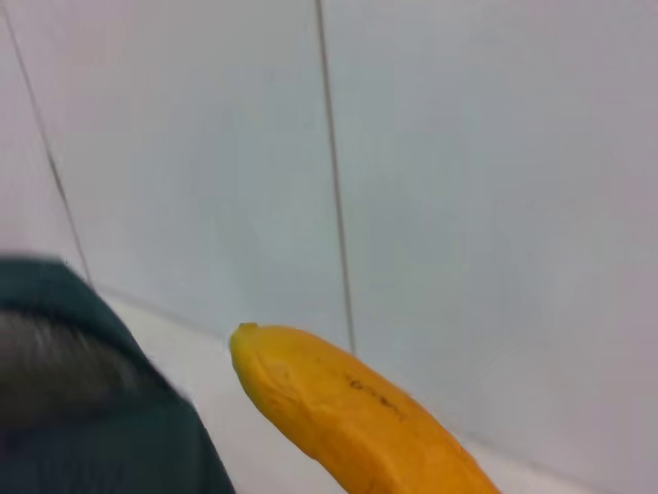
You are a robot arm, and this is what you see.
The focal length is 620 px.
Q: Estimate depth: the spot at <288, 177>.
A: Around 44.7 cm
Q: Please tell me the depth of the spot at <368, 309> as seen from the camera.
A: Around 45.5 cm
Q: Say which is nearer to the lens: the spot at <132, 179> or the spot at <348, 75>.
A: The spot at <348, 75>
